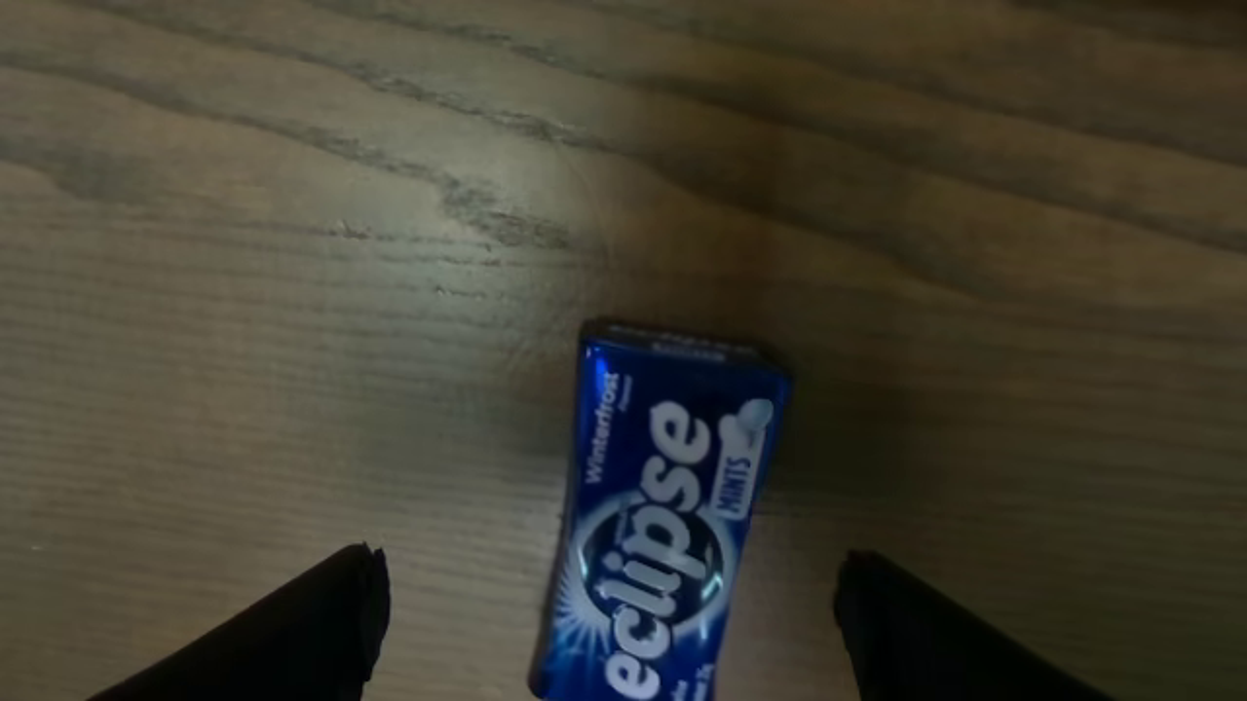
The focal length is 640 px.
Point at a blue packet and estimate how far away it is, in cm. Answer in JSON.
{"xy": [673, 509], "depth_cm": 11.4}
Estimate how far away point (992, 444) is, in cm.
13.5
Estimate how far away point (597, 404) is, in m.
0.111
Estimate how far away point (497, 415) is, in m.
0.138
